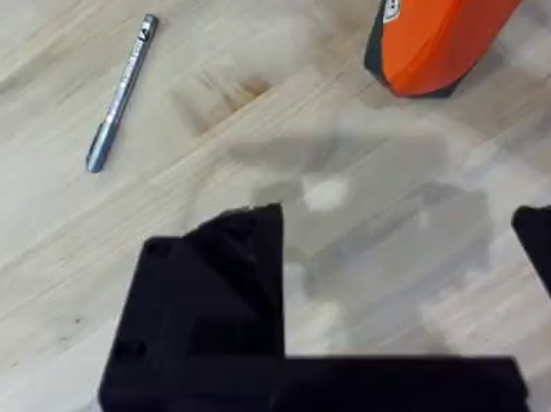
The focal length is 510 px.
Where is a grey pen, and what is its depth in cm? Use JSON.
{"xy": [96, 160], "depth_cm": 42.9}
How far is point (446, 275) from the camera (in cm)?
42.0
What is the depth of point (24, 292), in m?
0.440
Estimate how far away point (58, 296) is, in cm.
43.8
